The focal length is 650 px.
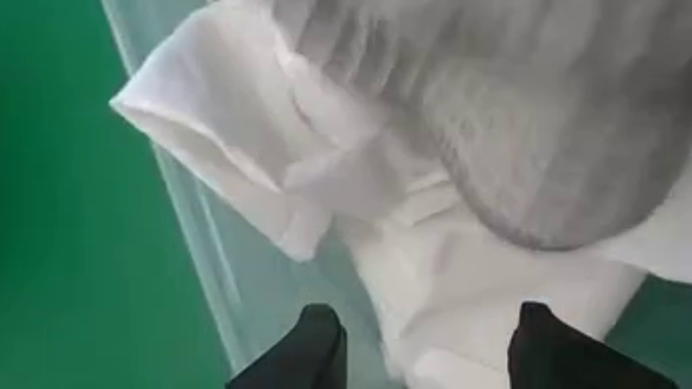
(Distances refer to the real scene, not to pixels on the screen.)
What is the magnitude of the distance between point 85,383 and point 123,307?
0.048 metres

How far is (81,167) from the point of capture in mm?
360

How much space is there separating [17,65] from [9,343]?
0.156 metres

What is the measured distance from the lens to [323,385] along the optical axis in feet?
0.253

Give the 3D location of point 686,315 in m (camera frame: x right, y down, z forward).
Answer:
(0.164, 0.058, 0.303)

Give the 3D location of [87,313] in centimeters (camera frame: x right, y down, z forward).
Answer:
(-14.1, 6.5, 35.5)

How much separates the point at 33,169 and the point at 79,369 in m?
0.114

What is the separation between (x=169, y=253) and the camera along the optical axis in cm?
34.8

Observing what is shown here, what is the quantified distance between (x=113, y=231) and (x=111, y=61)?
93 millimetres

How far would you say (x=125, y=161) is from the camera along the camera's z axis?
35.5cm

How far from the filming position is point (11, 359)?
0.362 metres

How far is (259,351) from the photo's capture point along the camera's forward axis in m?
0.336

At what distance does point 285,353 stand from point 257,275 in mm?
256

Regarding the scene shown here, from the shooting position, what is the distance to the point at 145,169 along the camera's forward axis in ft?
1.158

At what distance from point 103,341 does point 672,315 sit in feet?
0.965

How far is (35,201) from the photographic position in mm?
364

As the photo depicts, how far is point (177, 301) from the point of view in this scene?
0.346 m

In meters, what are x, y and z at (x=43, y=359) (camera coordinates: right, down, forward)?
(-0.168, 0.092, 0.359)
